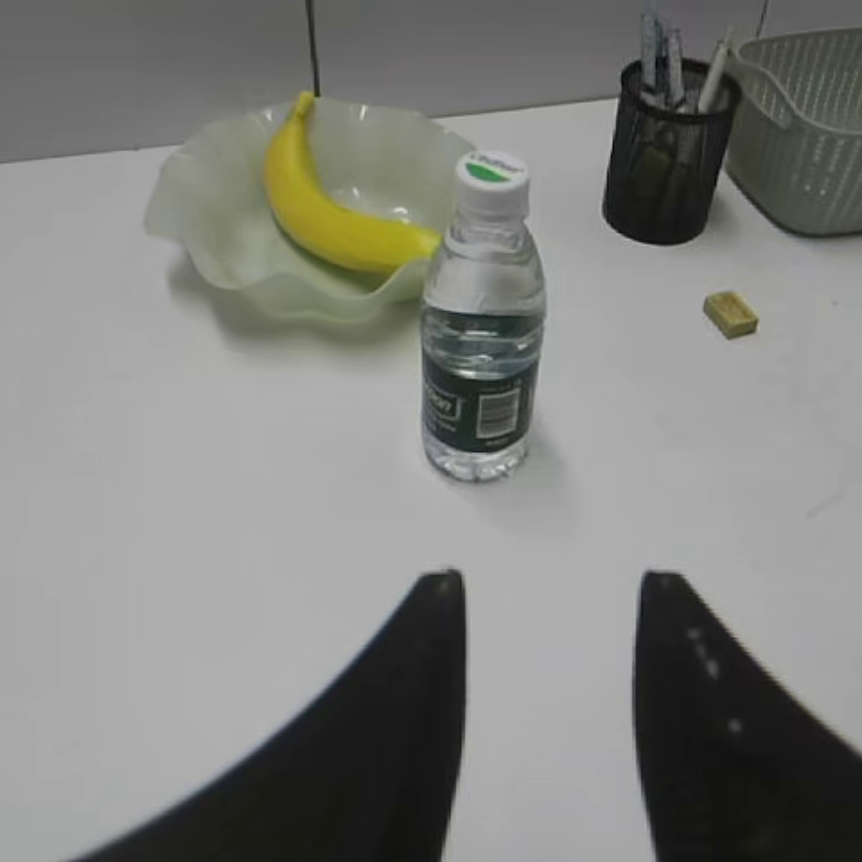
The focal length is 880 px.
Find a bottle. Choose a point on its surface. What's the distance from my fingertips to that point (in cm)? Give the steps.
Where the fingertips would meet: pixel (550, 659), depth ≈ 12.0 cm
Bottle: pixel (480, 324), depth ≈ 39.0 cm
Ahead = object depth − fingertip depth = 39.0 − 12.0 = 27.0 cm
Right of the fingertips ≈ -2.5 cm
Down from the fingertips ≈ -6.8 cm
Straight-line distance = √(ahead² + right² + down²) = √(27.0² + (-2.5)² + (-6.8)²) = 28.0 cm
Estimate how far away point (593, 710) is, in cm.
38.0
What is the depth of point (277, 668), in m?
0.382
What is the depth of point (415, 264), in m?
0.506
